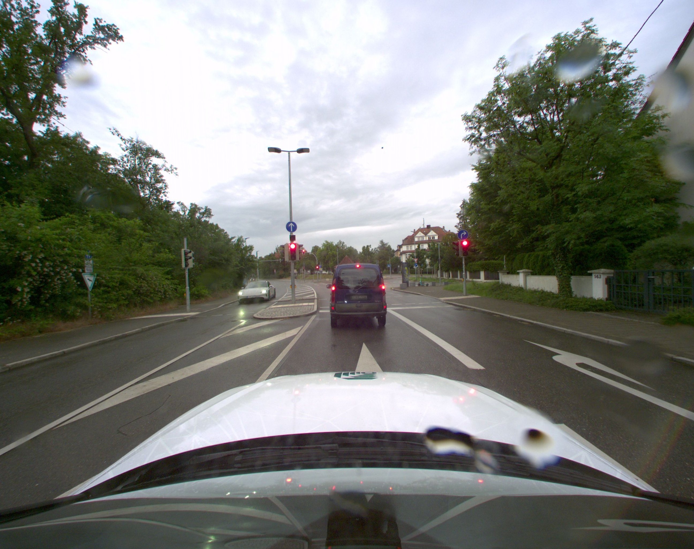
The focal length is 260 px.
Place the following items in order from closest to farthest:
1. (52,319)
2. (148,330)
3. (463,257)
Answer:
(148,330), (52,319), (463,257)

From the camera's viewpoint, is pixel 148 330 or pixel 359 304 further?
pixel 148 330

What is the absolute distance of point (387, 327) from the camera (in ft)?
23.4

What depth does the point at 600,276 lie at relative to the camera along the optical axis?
838 cm

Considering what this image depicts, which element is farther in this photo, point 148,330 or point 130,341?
point 148,330

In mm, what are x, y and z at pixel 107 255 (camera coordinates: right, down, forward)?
(-12548, -864, 13338)

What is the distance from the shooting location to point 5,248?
7780 mm

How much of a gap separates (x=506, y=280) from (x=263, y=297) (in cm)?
1460

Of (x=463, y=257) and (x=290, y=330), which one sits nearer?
(x=290, y=330)

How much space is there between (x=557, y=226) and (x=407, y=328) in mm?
6991

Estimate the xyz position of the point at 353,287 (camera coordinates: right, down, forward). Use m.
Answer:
(0.04, 0.39, 7.16)

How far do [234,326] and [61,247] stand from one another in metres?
6.82

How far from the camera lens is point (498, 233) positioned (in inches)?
598

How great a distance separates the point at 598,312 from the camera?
7852mm

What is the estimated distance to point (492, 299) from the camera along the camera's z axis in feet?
40.3

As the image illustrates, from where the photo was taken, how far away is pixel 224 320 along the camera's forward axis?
10085 millimetres

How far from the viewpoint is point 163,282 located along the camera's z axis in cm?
1578

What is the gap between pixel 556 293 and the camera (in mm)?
10320

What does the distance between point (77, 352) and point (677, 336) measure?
1309cm

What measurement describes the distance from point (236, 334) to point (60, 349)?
3.90 metres

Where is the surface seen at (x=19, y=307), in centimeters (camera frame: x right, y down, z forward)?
(-1150, 116, 898)

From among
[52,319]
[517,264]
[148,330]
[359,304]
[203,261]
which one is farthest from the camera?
[203,261]

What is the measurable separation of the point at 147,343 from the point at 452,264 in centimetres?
4111
